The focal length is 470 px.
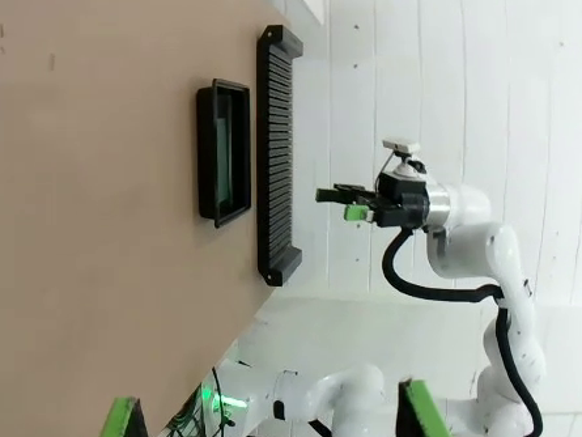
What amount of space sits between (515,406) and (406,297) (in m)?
1.301

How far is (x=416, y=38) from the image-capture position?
1.887 meters

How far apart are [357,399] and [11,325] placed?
2.645 feet

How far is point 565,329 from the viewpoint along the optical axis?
1846mm

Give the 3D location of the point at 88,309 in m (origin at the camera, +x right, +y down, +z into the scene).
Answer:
(-0.176, 0.077, 0.379)

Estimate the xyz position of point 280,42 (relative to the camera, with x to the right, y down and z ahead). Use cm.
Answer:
(-1.8, -31.5, 80.8)

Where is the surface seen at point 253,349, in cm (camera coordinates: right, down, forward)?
(-18.2, 63.0, 220.9)

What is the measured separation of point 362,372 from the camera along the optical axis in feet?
3.395

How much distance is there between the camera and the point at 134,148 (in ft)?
1.458

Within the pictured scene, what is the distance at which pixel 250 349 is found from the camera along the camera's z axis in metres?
2.213

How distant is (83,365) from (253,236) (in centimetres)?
49.4

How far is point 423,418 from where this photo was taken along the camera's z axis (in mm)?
108

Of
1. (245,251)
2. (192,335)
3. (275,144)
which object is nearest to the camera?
(192,335)

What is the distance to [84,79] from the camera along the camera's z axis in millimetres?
357

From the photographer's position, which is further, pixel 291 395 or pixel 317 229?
pixel 317 229

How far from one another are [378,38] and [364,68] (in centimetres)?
15.0

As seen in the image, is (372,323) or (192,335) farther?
(372,323)

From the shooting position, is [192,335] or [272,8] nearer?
[192,335]

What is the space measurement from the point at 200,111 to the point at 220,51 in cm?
12.2

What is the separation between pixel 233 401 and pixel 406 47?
1584mm

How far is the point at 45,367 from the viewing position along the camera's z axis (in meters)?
0.321

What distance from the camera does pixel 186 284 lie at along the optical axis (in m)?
0.576

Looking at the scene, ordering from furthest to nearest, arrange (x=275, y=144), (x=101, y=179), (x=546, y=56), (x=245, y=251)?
(x=546, y=56) → (x=275, y=144) → (x=245, y=251) → (x=101, y=179)
